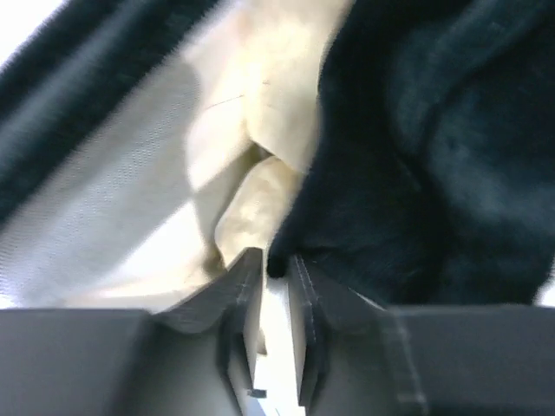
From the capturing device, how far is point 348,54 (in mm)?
137

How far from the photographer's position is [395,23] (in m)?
0.130

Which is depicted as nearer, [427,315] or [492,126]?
[427,315]

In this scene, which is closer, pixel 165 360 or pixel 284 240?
pixel 165 360

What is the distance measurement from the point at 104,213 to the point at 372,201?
0.361 feet

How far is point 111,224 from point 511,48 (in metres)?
0.162

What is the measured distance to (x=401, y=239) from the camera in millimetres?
144

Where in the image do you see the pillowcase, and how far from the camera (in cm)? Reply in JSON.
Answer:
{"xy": [434, 156], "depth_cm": 13.0}

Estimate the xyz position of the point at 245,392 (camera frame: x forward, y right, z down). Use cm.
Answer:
(7.0, -0.6, 3.8)

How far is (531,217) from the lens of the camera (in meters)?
0.114

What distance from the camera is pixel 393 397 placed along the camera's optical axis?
0.094ft

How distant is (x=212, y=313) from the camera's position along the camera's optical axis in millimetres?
77

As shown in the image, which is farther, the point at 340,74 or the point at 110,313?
the point at 340,74

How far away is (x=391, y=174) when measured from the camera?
14.2 cm

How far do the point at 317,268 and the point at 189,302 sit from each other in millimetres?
46

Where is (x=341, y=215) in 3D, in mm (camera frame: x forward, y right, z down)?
(138, 26, 2)

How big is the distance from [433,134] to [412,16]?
1.78 inches

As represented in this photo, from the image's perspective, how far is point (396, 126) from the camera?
0.451ft
